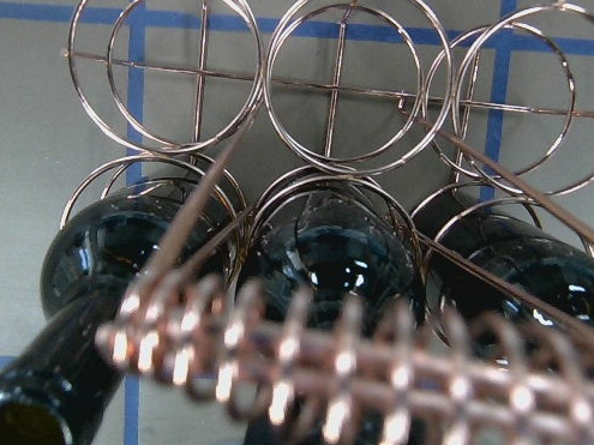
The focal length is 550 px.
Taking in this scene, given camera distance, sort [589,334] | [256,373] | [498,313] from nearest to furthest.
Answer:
[256,373], [589,334], [498,313]

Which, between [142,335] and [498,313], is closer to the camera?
[142,335]

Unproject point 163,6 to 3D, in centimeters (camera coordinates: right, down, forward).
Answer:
(-8.4, -13.7, 34.6)

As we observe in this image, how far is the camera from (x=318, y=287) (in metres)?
0.20

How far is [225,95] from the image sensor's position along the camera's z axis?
1.174 feet

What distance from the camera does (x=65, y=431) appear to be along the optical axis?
0.413 feet

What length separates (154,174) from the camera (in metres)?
0.37

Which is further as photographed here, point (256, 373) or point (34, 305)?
point (34, 305)

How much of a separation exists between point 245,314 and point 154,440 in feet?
0.83

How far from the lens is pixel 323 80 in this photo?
1.168ft

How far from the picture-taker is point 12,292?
38.3 cm

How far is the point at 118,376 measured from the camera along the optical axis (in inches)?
5.84

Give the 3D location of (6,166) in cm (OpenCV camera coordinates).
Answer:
(-19.2, -3.7, 36.5)

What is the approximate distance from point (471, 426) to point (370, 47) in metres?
0.31

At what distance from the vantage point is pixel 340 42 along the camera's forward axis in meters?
0.35

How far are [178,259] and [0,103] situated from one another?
230mm

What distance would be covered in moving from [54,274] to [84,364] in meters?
0.08

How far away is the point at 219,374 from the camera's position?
0.246 ft

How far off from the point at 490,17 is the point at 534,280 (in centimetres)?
20.5

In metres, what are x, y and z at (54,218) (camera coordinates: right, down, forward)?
(-0.163, -0.002, 0.373)

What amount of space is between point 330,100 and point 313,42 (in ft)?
0.12

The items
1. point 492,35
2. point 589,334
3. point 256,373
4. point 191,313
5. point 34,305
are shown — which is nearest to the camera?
point 256,373
